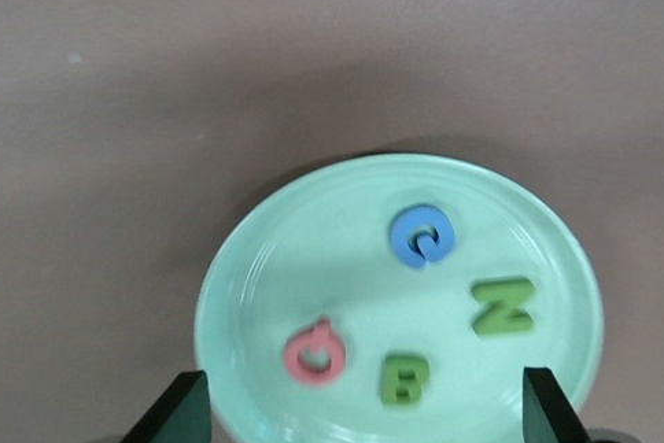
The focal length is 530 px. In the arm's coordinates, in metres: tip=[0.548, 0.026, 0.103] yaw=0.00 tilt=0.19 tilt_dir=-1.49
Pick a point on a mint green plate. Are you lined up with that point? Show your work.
Mint green plate: at (310, 257)
Where the gripper would land: (373, 241)
Error right in the image ~ -0.032 m
Error up in the image ~ -0.008 m
Image right, in the arm's axes = (cos(yaw), sin(yaw)) = (cos(0.00), sin(0.00)) = (1.000, 0.000)
Image up, in the arm's axes = (-sin(yaw), cos(yaw)) = (0.000, 1.000)
Move = error right * image right + error up * image up = -0.032 * (1.000, 0.000) + (-0.008) * (0.000, 1.000) = (-0.032, -0.008) m
New position = tip + move = (0.548, 0.026) + (-0.032, -0.008) = (0.516, 0.018) m
Length of the move = sqrt((-0.032)**2 + (-0.008)**2) = 0.033 m
Lined up (within 0.02 m)? 0.033 >= 0.02, so no
